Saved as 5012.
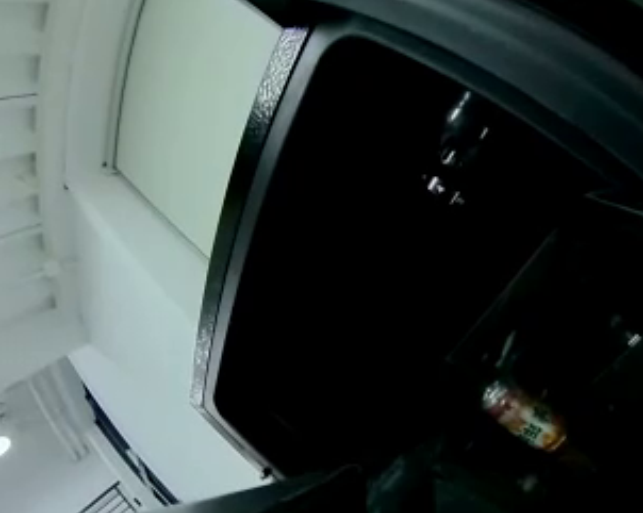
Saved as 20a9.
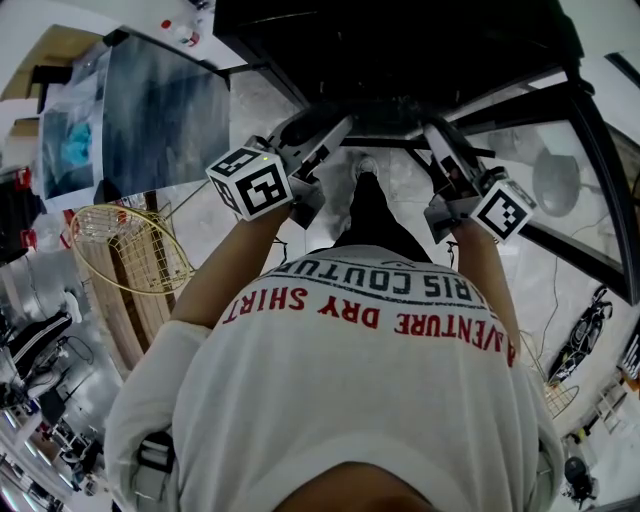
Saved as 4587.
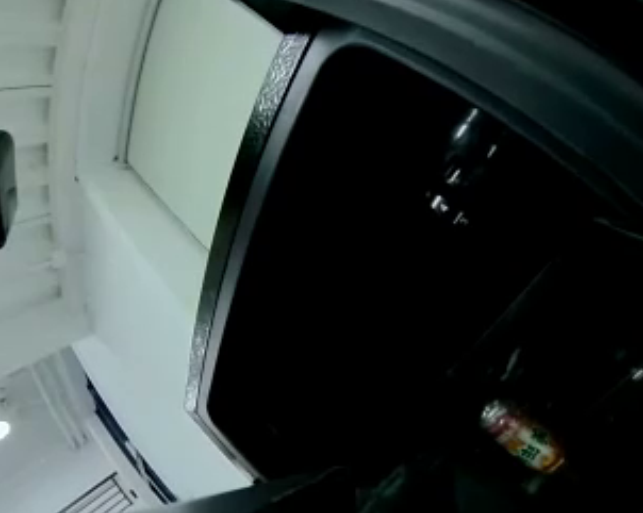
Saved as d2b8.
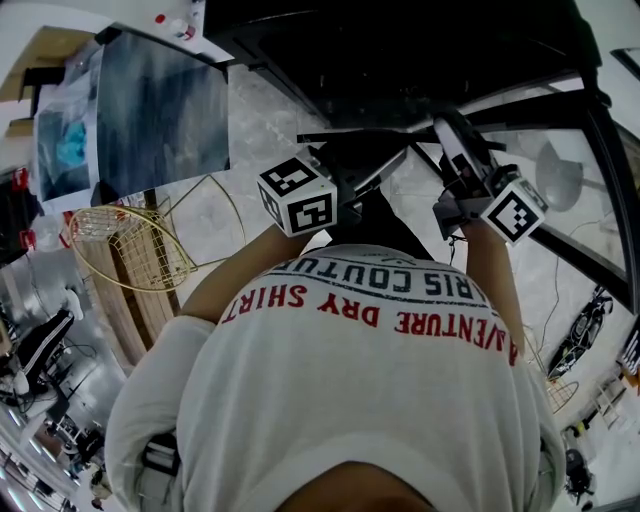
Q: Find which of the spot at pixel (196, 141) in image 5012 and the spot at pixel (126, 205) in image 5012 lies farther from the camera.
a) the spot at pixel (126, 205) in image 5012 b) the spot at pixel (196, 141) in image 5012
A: a) the spot at pixel (126, 205) in image 5012
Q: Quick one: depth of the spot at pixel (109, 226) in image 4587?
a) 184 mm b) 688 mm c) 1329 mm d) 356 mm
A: c) 1329 mm
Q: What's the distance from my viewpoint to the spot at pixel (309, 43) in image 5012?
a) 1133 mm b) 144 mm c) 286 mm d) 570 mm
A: b) 144 mm
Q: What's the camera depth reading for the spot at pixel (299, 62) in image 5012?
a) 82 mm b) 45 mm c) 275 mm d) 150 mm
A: d) 150 mm
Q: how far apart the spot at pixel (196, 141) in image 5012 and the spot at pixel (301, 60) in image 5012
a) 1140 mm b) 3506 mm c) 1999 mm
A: a) 1140 mm
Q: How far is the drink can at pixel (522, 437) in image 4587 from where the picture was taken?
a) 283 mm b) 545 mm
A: a) 283 mm
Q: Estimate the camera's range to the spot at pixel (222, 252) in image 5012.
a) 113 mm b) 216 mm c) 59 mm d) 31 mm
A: b) 216 mm
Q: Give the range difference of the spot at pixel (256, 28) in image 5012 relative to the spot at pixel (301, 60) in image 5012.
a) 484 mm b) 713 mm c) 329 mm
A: b) 713 mm
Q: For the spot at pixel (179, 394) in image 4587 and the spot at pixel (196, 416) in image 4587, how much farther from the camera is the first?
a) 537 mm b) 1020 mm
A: b) 1020 mm
